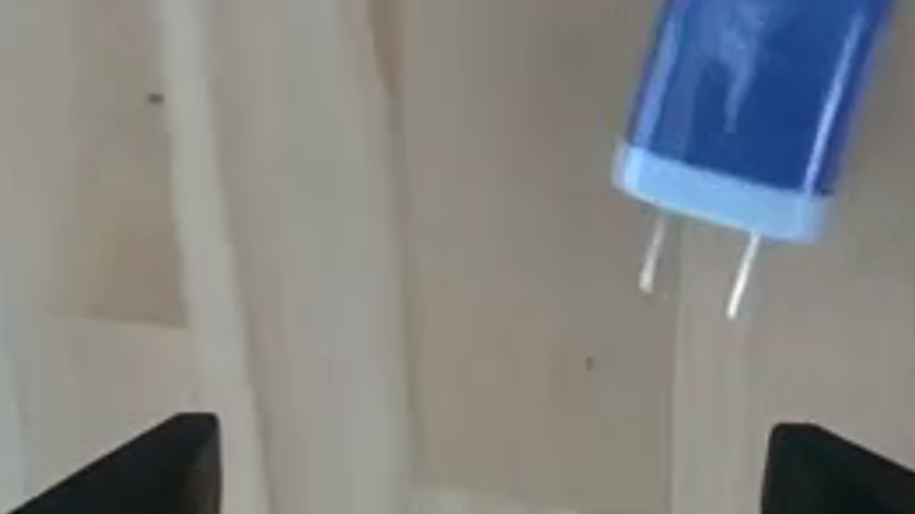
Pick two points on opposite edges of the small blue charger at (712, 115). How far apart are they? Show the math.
True size ≈ 2.6 cm
Edges: (637, 92), (844, 155)
Size in pixels = sqrt((844 - 637)^2 + (155 - 92)^2) = 216 px
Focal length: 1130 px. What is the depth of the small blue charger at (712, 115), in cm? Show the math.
Depth = focal length * true size / size in pixels = 1130 * 2.6 / 216 = 13.6 cm
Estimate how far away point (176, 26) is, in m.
0.202
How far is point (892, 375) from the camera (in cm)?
17.0
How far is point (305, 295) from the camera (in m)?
0.208
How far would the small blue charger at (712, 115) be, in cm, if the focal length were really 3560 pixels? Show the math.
Depth = focal length * true size / size in pixels = 3560 * 2.6 / 216 = 42.9 cm
